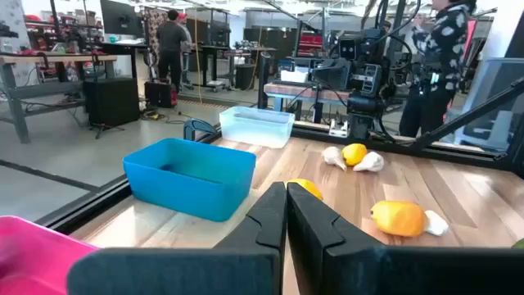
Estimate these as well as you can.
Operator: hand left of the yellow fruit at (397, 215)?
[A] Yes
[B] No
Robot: A
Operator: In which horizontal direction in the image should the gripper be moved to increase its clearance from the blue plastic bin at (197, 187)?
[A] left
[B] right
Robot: B
